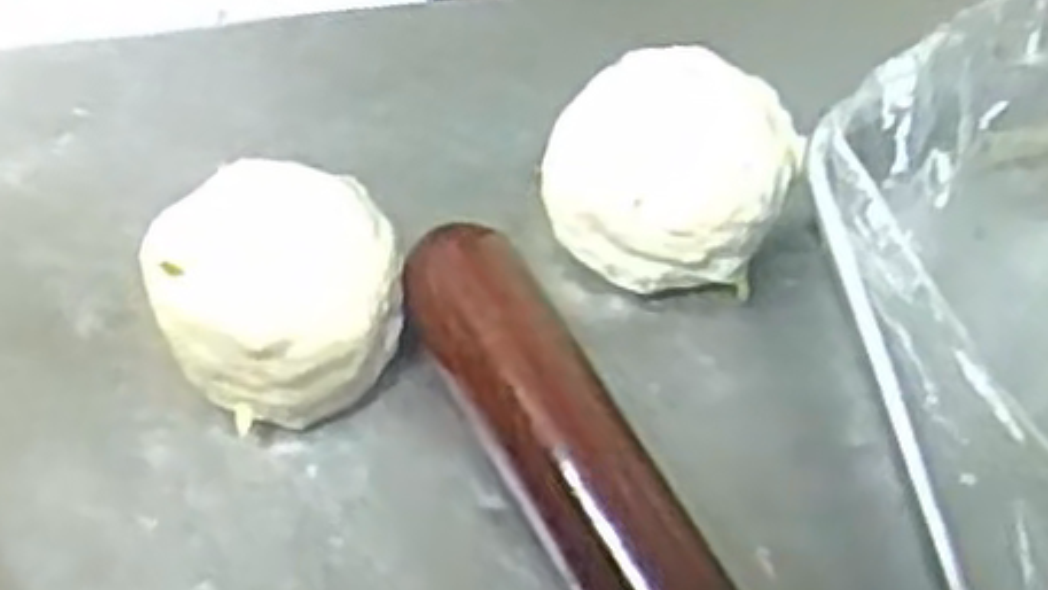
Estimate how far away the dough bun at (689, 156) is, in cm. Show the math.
Endpoints: (540, 164), (803, 164)
Physical size ≈ 8.5 cm
Size in pixels = 803 − 540 = 263 px
Focal length ≈ 1560 px
Distance = focal length × physical size / size in pixels = 1560 × 8.5 / 263 = 50.4 cm
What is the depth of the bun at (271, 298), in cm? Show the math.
Endpoints: (243, 158), (243, 437)
Physical size ≈ 8.6 cm
Size in pixels = 437 − 158 = 279 px
Distance = focal length × physical size / size in pixels = 1560 × 8.6 / 279 = 48.1 cm
